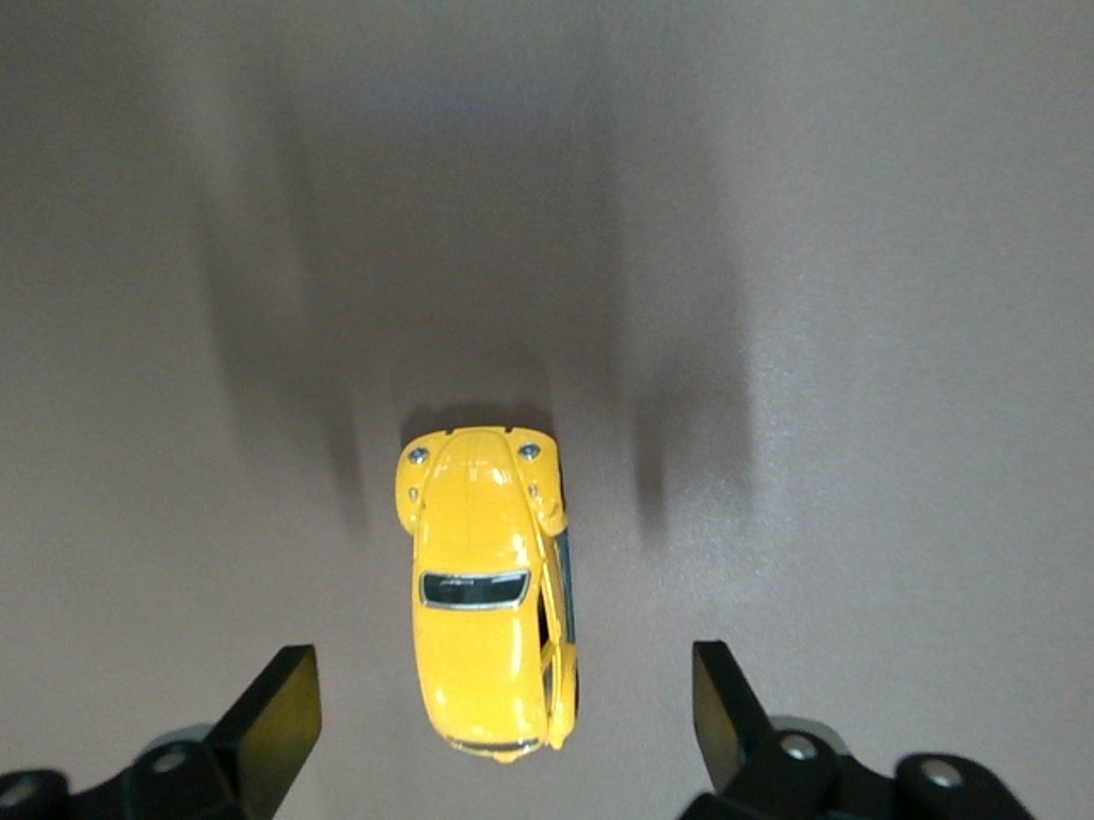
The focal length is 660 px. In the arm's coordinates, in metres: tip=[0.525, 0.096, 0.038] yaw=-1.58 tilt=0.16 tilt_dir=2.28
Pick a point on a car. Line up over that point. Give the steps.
Car: at (493, 591)
Going straight down, the gripper lands at: (507, 652)
Gap right in the picture ≈ -0.003 m
Gap up in the picture ≈ 0.016 m
Picture right, in the arm's axes = (cos(yaw), sin(yaw)) = (cos(-1.58), sin(-1.58)) = (-0.009, -1.000)
Picture up, in the arm's axes = (-sin(yaw), cos(yaw)) = (1.000, -0.009)
Move = gap right × picture right + gap up × picture up = -0.003 × (-0.009, -1.000) + 0.016 × (1.000, -0.009) = (0.016, 0.003) m
Goal = tip + move = (0.525, 0.096) + (0.016, 0.003) = (0.541, 0.099) m
Distance to move = √(0.016² + 0.003²) = 0.016 m
Lined up to begin with (within 0.02 m)? 0.016 < 0.02, so yes
